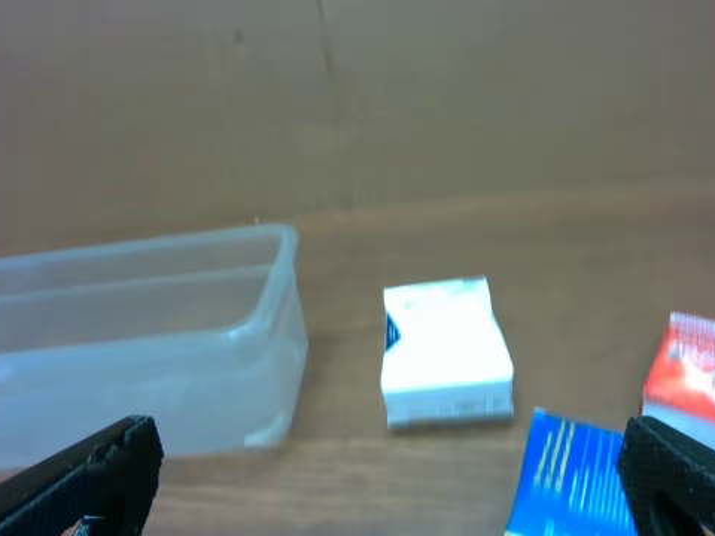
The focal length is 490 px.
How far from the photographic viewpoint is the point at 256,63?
0.575 meters

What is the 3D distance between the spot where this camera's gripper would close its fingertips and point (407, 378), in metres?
0.199

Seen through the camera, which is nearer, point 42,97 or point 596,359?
point 596,359

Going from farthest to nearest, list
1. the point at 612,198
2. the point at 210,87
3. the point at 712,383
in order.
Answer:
1. the point at 210,87
2. the point at 612,198
3. the point at 712,383

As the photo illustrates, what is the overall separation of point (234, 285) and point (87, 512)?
314 millimetres

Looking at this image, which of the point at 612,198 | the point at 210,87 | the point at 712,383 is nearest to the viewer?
the point at 712,383

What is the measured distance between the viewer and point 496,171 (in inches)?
23.72

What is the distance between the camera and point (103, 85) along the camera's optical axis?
607 millimetres

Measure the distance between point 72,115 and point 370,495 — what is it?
60.7 cm

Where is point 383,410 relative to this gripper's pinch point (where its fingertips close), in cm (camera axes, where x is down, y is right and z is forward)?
(6.0, 1.3, 22.7)

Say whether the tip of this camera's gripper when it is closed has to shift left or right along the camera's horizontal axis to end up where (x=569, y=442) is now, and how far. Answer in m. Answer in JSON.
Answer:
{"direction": "right", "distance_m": 0.104}

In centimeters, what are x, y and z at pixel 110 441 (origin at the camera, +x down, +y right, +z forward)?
(2.9, -4.1, 8.3)

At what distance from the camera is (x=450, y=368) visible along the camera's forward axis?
29.0 centimetres

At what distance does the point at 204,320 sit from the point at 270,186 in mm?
276

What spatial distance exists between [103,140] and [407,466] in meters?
0.581

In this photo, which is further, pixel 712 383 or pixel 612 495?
pixel 712 383

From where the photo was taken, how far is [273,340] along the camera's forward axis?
28.5 cm

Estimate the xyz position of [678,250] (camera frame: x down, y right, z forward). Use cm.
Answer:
(-1.5, 29.0, 41.8)

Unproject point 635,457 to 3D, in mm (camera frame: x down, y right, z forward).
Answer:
(35, 52, 87)

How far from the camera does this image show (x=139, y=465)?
91 millimetres

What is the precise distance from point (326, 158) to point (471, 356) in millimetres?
395

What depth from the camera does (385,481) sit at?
0.275 meters

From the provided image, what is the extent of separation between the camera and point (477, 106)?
0.569m

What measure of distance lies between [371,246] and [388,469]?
0.285 metres

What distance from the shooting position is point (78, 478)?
0.074 m

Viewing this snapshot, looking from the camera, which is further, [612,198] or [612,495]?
[612,198]

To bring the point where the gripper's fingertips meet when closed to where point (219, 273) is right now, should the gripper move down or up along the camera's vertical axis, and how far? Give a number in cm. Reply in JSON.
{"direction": "up", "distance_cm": 3.0}
